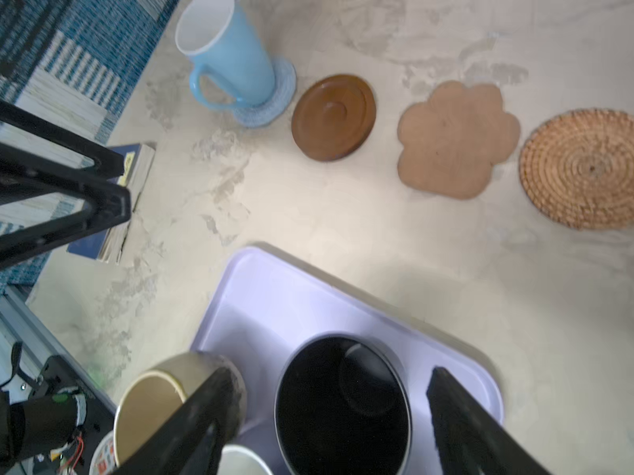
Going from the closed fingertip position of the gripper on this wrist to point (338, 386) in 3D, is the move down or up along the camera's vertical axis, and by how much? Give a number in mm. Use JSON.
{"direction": "down", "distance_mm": 84}

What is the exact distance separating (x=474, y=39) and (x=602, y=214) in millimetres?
218

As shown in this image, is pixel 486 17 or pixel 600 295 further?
pixel 486 17

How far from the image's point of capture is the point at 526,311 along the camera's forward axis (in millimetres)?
222

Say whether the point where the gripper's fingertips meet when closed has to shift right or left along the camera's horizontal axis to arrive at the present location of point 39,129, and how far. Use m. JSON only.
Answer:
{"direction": "left", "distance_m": 0.169}

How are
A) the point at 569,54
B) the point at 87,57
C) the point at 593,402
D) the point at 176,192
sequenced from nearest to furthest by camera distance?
the point at 593,402
the point at 569,54
the point at 176,192
the point at 87,57

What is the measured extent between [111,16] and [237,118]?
383mm

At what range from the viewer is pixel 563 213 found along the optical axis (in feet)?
0.73

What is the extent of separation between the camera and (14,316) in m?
0.51

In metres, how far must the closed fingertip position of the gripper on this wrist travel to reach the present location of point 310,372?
0.12

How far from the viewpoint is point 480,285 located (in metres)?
0.24

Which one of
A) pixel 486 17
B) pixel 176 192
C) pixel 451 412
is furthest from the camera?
pixel 176 192

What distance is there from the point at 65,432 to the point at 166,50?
0.59 metres

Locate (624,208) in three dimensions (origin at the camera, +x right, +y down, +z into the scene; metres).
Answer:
(0.253, -0.023, 0.206)

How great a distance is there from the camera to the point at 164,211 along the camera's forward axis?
1.379 ft

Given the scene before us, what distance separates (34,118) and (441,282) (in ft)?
1.04

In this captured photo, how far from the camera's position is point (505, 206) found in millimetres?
245

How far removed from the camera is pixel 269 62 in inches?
14.16

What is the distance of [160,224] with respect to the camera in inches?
16.39

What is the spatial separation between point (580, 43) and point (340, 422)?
40.6 centimetres

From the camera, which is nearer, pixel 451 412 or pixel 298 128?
pixel 451 412

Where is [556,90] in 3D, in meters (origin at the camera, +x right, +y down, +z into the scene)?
(0.235, -0.135, 0.248)

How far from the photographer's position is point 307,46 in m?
0.39

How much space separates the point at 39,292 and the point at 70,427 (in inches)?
10.13

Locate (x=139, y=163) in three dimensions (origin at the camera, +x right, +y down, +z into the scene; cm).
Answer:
(-28.5, -11.2, 44.6)

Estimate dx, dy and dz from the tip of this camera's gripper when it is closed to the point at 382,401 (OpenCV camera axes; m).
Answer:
(0.056, 0.091, 0.149)

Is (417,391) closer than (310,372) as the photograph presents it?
No
